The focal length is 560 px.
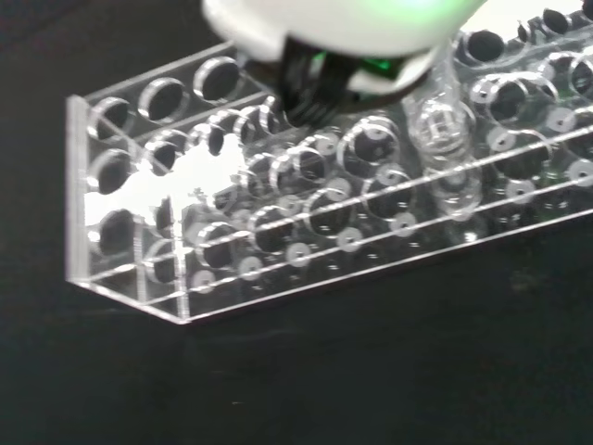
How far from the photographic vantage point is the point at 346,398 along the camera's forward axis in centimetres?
22.8

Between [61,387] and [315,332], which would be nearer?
[315,332]

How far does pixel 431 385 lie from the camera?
0.220m

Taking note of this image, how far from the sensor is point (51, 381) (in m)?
0.278

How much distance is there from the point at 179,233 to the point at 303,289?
0.226 ft

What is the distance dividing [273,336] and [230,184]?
77 millimetres

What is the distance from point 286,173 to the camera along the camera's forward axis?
0.868ft

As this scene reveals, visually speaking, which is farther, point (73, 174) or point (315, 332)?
point (315, 332)

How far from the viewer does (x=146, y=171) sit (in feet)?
0.878

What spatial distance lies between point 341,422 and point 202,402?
0.063 m

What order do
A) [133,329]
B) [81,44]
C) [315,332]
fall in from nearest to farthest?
[315,332]
[133,329]
[81,44]

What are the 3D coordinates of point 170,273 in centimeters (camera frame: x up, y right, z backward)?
(-2.3, -5.9, -26.0)

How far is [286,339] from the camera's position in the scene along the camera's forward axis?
24.5 centimetres

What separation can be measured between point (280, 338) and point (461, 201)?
3.81 inches

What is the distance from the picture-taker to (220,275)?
0.259 m

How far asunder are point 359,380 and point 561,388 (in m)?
0.074

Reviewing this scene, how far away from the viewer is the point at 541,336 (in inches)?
8.39

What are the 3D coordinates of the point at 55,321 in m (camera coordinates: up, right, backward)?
(-0.050, -0.124, -0.289)

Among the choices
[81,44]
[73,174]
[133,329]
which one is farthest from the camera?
[81,44]

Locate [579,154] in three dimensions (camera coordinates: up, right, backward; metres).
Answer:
(0.027, 0.110, -0.225)

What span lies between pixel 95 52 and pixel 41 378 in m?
0.192

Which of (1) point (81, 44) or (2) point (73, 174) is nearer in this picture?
(2) point (73, 174)

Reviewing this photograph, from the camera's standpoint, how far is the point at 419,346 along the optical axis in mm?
226
